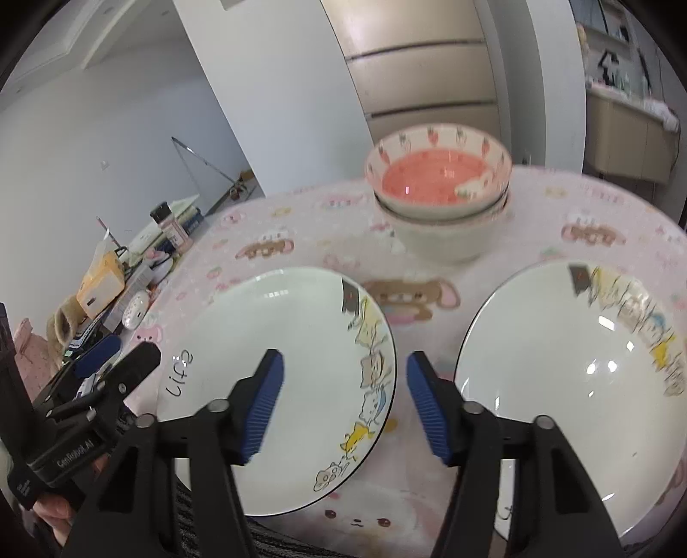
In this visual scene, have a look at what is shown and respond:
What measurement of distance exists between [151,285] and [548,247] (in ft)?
1.896

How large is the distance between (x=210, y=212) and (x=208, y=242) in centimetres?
279.1

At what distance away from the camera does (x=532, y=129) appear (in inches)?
32.84

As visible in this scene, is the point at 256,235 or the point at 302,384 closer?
the point at 302,384

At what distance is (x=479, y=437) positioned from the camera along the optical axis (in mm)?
58

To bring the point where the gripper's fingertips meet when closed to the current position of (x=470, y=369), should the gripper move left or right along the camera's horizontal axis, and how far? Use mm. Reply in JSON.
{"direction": "right", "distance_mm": 69}

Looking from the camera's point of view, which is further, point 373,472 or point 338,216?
point 338,216

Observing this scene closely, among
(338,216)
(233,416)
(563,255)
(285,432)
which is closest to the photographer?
(233,416)

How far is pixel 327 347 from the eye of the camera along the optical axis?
20.5 cm

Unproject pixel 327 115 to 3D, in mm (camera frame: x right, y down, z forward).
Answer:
(-85, -994, 1295)

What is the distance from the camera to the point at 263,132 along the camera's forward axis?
142.9cm

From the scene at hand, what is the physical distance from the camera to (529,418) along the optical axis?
0.373 ft

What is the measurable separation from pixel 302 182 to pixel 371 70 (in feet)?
3.522

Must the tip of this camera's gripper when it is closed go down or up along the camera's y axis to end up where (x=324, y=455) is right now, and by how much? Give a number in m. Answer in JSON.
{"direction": "down", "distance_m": 0.072}

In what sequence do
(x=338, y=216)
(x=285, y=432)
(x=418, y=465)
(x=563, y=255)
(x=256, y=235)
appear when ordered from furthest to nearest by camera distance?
(x=256, y=235) > (x=338, y=216) > (x=563, y=255) > (x=285, y=432) > (x=418, y=465)

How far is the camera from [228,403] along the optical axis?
7.4cm

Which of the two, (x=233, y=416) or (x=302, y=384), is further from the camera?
(x=302, y=384)

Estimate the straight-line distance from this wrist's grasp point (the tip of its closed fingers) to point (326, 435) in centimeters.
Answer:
6.8

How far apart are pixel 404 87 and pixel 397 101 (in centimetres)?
6.6

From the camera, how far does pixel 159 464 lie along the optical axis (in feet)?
0.160

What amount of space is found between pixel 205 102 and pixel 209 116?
0.214m

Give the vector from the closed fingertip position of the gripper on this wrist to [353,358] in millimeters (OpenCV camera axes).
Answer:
(7, 16, 58)

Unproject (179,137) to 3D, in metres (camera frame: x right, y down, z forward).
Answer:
(-1.817, -1.666, 2.180)

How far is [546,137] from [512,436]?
1258 mm

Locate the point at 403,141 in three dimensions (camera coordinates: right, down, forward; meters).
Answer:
(0.059, -0.141, 0.222)

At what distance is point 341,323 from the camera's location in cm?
20.7

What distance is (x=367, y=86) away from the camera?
0.745 meters
